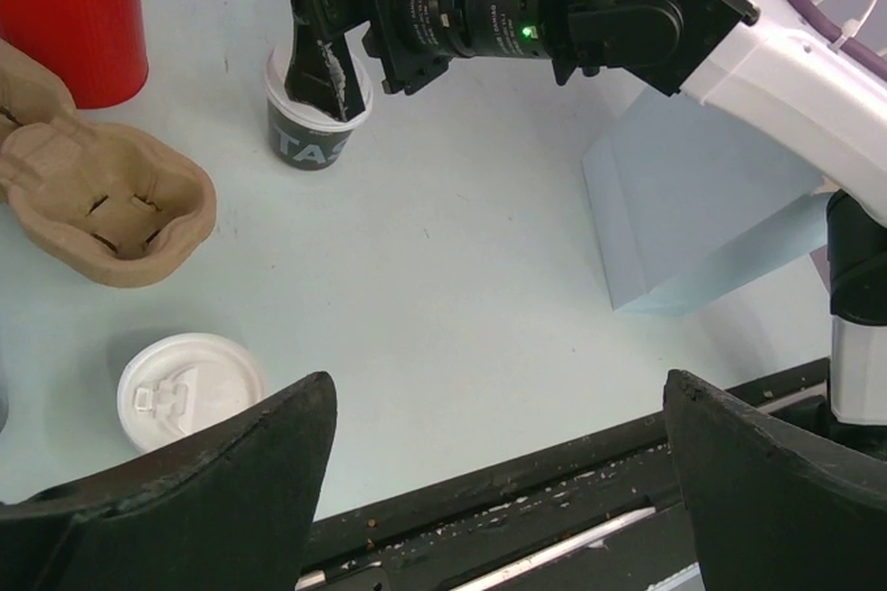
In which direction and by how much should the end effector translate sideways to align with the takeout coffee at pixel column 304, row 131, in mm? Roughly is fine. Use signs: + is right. -167
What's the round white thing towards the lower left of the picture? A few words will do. a plastic cup lid
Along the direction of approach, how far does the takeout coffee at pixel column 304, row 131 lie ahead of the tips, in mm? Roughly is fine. 341
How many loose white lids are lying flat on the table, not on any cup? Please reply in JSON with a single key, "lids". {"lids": 1}
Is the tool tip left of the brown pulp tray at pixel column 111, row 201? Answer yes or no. No
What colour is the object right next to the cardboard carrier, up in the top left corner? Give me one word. Red
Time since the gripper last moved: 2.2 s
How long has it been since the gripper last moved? It has been 2.2 seconds since the gripper last moved.
